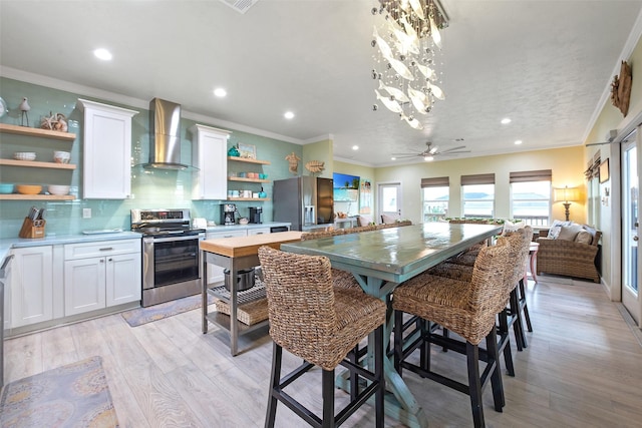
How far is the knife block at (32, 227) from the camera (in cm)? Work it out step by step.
Edges: (19, 232), (45, 232)
True size ≈ 27.6 cm
Size in the image = 45 - 19 = 26 px
Focal length ≈ 260 px
Depth = focal length * true size / size in the image = 260 * 27.6 / 26 = 276.0 cm
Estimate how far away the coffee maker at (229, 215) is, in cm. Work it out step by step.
Edges: (228, 203), (228, 225)
True size ≈ 38.2 cm
Size in the image = 225 - 203 = 22 px
Depth = focal length * true size / size in the image = 260 * 38.2 / 22 = 451.5 cm
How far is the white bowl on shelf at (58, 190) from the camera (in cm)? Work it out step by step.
Edges: (47, 189), (69, 190)
True size ≈ 25.1 cm
Size in the image = sqrt((69 - 47)^2 + (190 - 189)^2) = 22 px
Depth = focal length * true size / size in the image = 260 * 25.1 / 22 = 296.6 cm
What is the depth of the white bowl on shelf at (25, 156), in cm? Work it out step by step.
Edges: (14, 156), (36, 156)
True size ≈ 23.5 cm
Size in the image = 36 - 14 = 22 px
Depth = focal length * true size / size in the image = 260 * 23.5 / 22 = 277.7 cm
